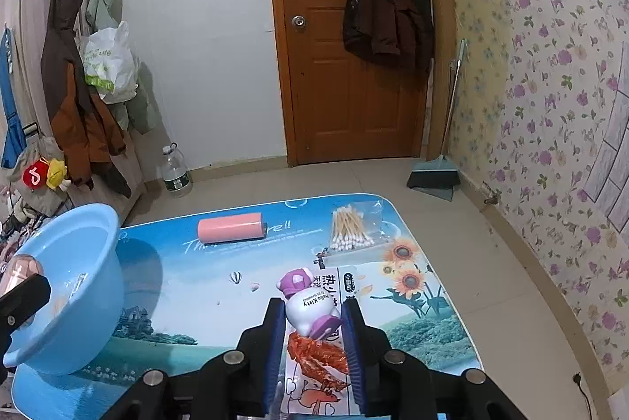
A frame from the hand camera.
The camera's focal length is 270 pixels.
Q: If this photo were mirrored left to right, would the dustpan end up on the left half?
A: yes
Q: Suppose the robot wants the dustpan to leave its view as fast as possible. Should it rotate the camera right or left?
A: left
Q: If a fog effect that thickens with distance were added to this image, which of the pink roll or the snack packet @ (325, 369) would stay more clearly visible?
A: the snack packet
